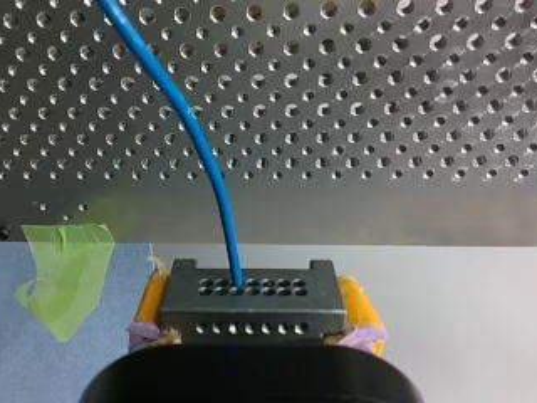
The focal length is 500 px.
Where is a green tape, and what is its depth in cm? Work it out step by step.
Location: (72, 247)
Endpoints: (55, 339), (70, 225)
Size in the image = √((70 - 55)² + (339 - 225)²) = 115 px
Actual size ≈ 8.8 cm
Depth = focal length · actual size / size in the image = 500 · 8.8 / 115 = 38.3 cm
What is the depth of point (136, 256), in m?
0.466
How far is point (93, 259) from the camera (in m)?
0.409
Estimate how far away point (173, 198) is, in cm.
37.1
